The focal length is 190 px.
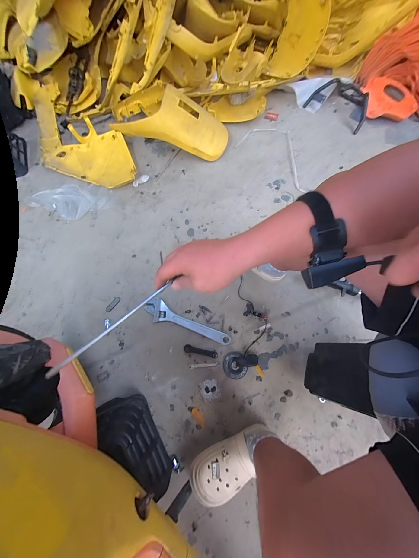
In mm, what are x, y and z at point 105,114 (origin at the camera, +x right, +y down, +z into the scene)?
(-578, -910, 1073)

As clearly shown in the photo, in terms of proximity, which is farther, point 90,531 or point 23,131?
point 23,131

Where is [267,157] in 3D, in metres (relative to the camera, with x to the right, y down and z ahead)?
(0.300, -0.625, 0.996)

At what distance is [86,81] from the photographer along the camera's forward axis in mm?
1086

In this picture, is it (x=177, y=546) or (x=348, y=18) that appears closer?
(x=177, y=546)

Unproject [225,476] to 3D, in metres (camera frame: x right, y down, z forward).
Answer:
(0.044, 0.534, 0.524)

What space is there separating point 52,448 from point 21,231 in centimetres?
97.7

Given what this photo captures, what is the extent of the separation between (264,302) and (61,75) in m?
1.76

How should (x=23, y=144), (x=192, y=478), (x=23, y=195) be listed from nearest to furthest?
1. (x=192, y=478)
2. (x=23, y=195)
3. (x=23, y=144)

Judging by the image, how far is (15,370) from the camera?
0.33 meters

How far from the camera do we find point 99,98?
1.05 metres

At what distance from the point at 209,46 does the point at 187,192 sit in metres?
0.87

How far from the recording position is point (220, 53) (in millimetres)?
1129

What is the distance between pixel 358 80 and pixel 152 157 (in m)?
1.28

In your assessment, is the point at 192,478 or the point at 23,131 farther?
the point at 23,131

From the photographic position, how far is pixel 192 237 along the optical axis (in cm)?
86.7

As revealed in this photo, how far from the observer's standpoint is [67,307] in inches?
31.34

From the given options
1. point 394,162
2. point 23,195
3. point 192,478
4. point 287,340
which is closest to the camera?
point 394,162

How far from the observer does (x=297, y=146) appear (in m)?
1.00

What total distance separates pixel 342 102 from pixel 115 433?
181.4 cm

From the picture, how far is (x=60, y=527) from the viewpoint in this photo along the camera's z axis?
251 millimetres

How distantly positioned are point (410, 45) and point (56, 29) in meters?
1.77

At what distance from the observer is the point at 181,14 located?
1017 millimetres
